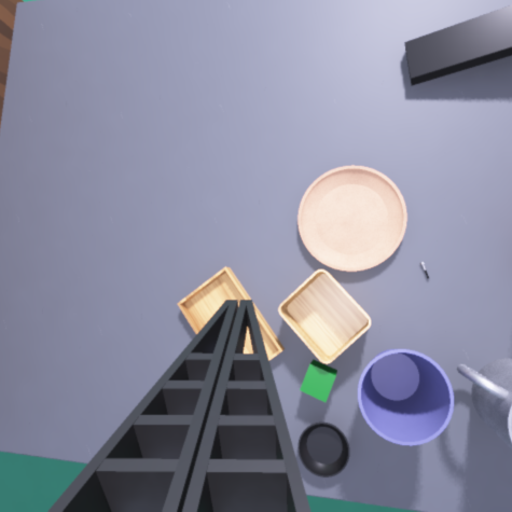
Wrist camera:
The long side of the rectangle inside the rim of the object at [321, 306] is 82 mm.
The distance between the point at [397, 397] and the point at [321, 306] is 137 mm.
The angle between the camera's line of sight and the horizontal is 73°.
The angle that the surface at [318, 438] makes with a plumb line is 90°.
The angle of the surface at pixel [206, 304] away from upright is 90°.
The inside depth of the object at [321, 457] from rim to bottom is 12 mm.
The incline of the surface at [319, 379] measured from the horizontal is 0°.
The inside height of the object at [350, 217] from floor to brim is 10 mm.
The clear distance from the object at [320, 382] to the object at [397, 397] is 32 mm.
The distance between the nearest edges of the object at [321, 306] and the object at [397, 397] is 27 mm.
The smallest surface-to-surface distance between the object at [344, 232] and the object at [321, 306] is 8 mm.
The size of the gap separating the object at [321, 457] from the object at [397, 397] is 55 mm.
